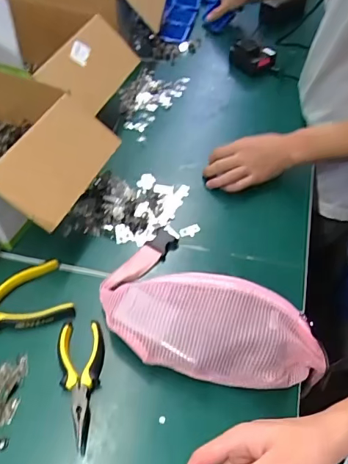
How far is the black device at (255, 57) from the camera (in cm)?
85.8
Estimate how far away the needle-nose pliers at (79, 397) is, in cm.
53.0
